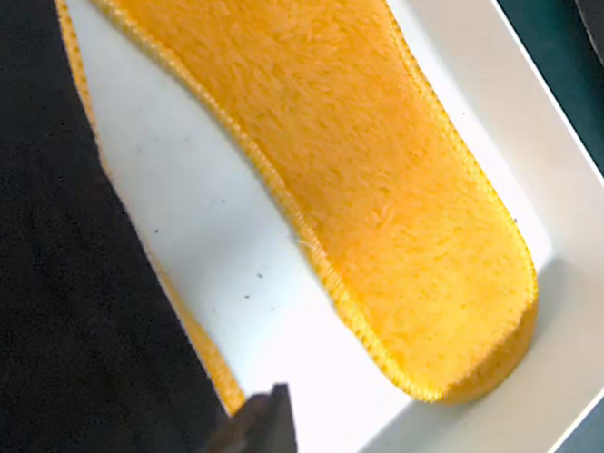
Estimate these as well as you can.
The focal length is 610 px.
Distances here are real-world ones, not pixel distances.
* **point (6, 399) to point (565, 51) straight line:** 18.2 cm
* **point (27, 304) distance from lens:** 17.3 cm
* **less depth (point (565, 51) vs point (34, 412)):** point (34, 412)
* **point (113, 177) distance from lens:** 19.0 cm
